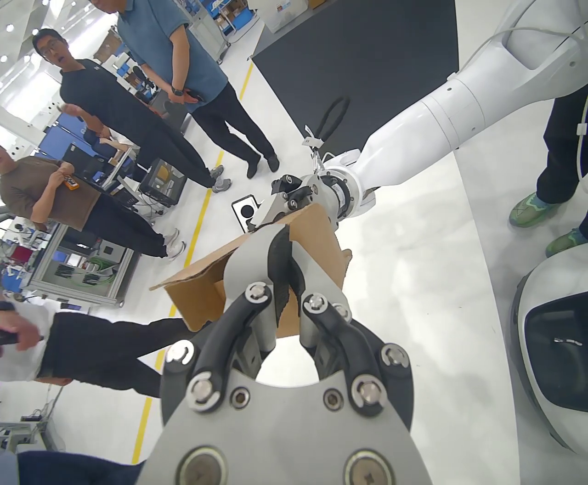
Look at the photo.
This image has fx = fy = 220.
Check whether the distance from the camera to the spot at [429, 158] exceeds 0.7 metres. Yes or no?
No.
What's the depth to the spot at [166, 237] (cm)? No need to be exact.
236 centimetres.
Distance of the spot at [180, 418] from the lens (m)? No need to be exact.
0.06 metres.
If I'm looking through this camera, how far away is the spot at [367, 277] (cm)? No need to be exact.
50 centimetres.
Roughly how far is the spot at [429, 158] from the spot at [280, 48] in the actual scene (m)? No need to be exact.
0.89 metres.
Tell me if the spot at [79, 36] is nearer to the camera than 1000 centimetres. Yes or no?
Yes.
